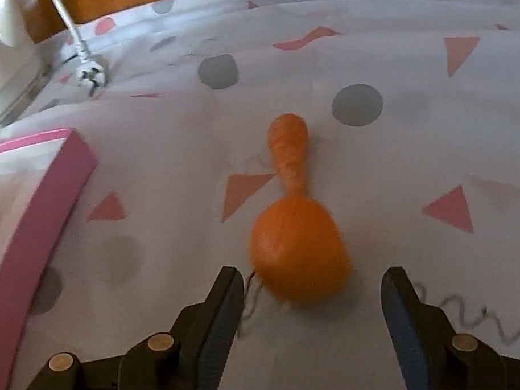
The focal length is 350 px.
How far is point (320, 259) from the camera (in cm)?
11.8
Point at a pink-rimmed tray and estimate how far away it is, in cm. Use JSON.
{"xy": [27, 183], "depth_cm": 20.7}
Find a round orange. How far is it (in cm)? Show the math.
Pixel: (298, 255)
Edge pixels: (273, 203), (321, 299)
Apparent span = sqrt((321 - 273)^2 + (299 - 203)^2) = 107 px
True span ≈ 3.9 cm
Distance = focal length * true span / apparent span = 350 * 3.9 / 107 = 12.8 cm
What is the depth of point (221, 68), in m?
0.228
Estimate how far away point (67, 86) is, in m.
0.311
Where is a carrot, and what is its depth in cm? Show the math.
Pixel: (289, 136)
Edge pixels: (271, 154), (306, 155)
Apparent span = sqrt((306 - 271)^2 + (155 - 154)^2) = 35 px
True span ≈ 1.8 cm
Distance = focal length * true span / apparent span = 350 * 1.8 / 35 = 18.0 cm
